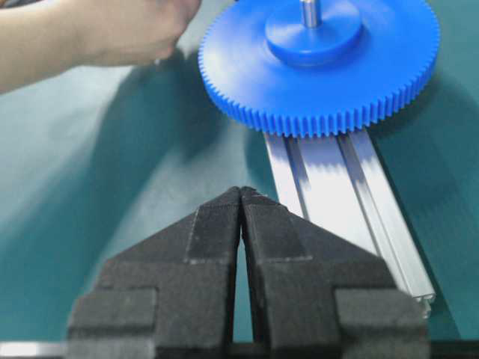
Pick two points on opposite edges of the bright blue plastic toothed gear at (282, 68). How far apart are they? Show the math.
Physical span ≈ 14.4 cm
Edges: (200, 68), (432, 68)
Span in the image = 432 − 200 = 232 px
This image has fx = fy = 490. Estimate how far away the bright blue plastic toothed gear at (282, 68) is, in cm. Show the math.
Distance from the camera = focal length × physical span / span in the image = 490 × 14.4 / 232 = 30.4 cm
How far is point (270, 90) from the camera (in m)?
0.295
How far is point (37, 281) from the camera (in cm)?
30.5
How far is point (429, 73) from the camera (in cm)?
29.3
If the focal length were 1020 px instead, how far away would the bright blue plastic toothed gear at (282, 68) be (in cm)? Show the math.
Distance from the camera = focal length × physical span / span in the image = 1020 × 14.4 / 232 = 63.3 cm
